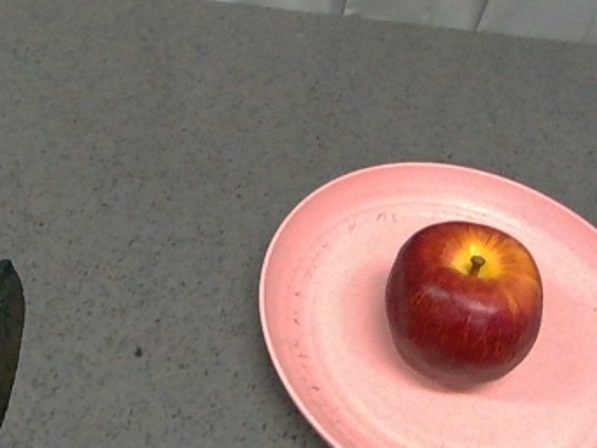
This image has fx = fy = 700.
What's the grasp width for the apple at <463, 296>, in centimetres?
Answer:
7.4
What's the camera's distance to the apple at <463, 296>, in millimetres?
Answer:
331
